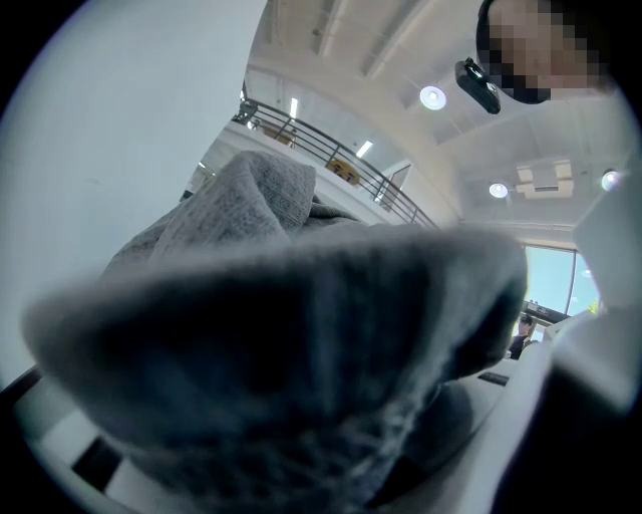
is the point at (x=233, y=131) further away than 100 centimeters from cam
yes
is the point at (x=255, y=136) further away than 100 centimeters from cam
yes
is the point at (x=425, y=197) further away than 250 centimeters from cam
yes
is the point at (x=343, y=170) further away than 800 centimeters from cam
no
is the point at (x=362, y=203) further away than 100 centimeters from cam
yes
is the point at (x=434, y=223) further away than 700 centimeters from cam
no
